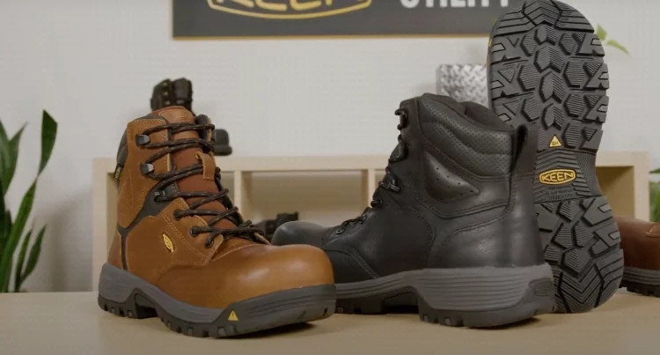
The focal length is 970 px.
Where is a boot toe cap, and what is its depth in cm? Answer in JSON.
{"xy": [299, 233], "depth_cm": 107.7}
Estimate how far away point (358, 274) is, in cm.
99.0
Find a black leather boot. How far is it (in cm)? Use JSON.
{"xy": [444, 224], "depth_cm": 91.9}
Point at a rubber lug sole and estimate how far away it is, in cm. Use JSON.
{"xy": [213, 317], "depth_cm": 85.4}
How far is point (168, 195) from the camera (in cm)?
92.9
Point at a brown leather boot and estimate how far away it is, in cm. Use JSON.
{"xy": [199, 242], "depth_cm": 89.3}
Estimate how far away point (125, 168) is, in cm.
98.2
